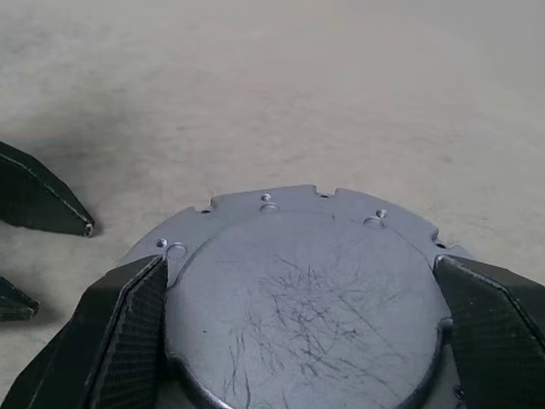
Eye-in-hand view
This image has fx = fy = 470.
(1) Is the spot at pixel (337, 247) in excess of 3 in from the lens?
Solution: yes
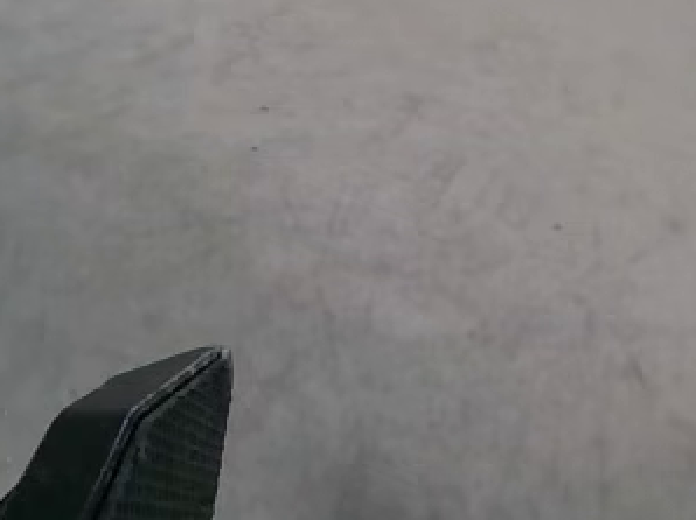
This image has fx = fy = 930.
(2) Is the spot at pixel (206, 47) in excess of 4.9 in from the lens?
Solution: yes
